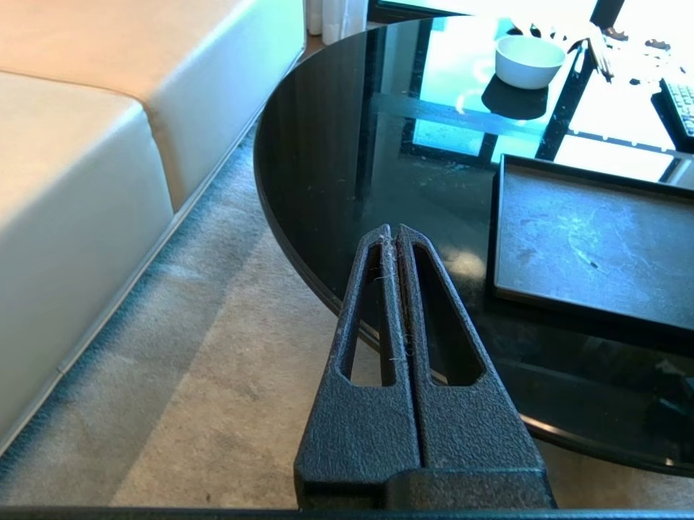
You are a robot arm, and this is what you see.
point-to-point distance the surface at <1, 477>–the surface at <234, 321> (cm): 45.0
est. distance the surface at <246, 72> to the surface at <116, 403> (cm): 79.5
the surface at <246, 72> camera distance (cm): 115.1
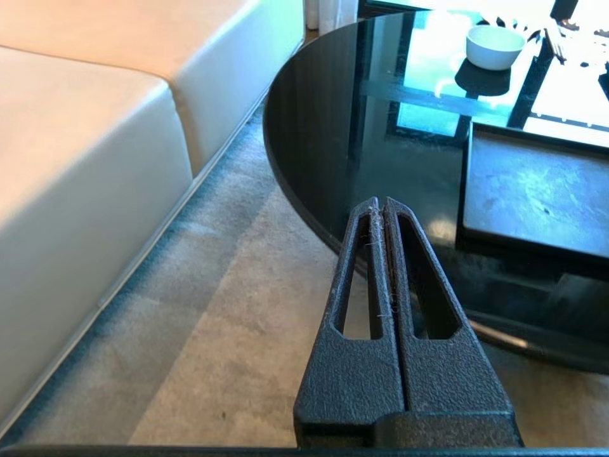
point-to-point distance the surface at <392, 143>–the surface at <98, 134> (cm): 46.9
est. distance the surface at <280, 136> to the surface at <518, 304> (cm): 41.2
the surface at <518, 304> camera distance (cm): 42.4
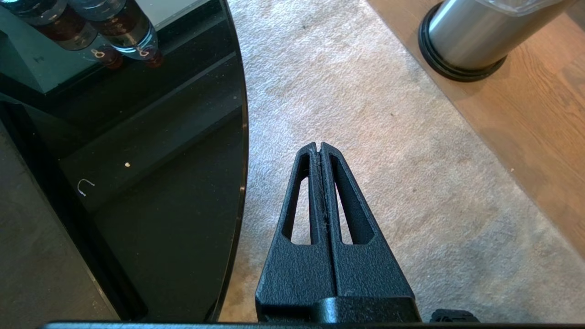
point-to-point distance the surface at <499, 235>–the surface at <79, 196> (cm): 79.7
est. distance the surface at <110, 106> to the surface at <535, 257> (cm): 86.7
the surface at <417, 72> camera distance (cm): 75.2
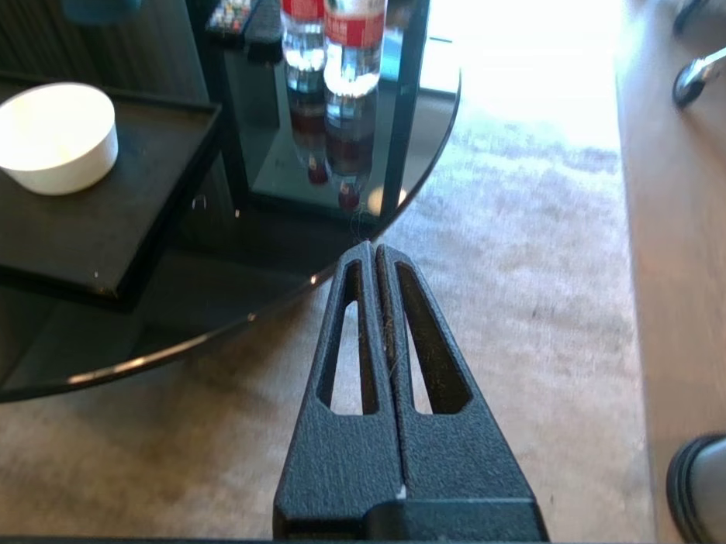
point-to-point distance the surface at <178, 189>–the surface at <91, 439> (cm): 50.1
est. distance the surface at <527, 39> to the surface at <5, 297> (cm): 148.1
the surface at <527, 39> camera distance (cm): 145.6
